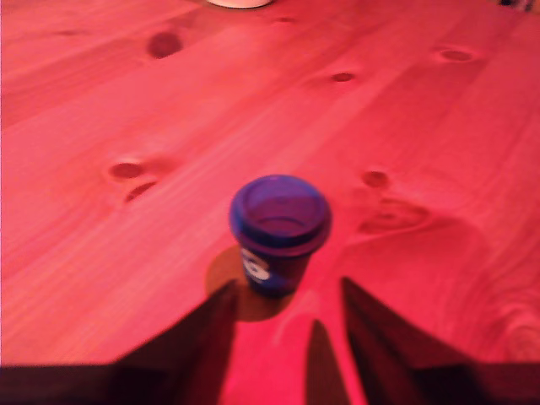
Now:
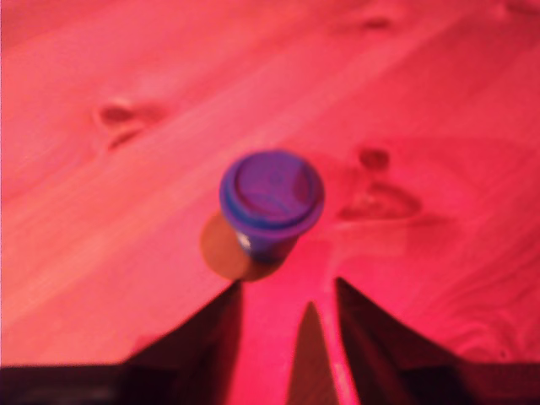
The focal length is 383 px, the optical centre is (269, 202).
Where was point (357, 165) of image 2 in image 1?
[362, 186]
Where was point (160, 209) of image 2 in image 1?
[188, 248]
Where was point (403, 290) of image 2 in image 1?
[438, 286]
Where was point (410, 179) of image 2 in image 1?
[411, 191]
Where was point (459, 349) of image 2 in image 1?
[507, 330]
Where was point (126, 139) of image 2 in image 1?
[141, 191]
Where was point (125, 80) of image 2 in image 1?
[129, 142]
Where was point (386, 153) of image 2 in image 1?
[384, 174]
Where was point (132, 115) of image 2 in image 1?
[143, 169]
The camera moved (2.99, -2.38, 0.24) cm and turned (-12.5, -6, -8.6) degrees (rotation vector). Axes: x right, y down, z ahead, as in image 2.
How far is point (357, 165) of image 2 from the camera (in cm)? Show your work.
Same point in image 1: (362, 186)
Lens distortion: small
Without the rotation = (362, 186) rotated by (12.5, 6, 8.6) degrees = (417, 117)
Shift in x = 417 - 357 = 60 px
Pixels from centre = 417 - 269 = 148 px
Depth = (focal length * move right - pixels from centre * move ahead) / shift = (383 * 2.99 - 148 * 0.24) / 60 = (1145.17 - 35.52) / 60 = 1109.65 / 60 = 18.5 cm
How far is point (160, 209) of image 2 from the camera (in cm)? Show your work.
Same point in image 1: (188, 248)
Lens distortion: small
Without the rotation = (188, 248) rotated by (12.5, 6, 8.6) degrees = (229, 155)
Shift in x = 229 - 160 = 69 px
Pixels from centre = 229 - 269 = -40 px
Depth = (focal length * move right - pixels from centre * move ahead) / shift = (383 * 2.99 - (-40) * 0.24) / 69 = (1145.17 - (-9.6)) / 69 = 1154.77 / 69 = 16.7 cm
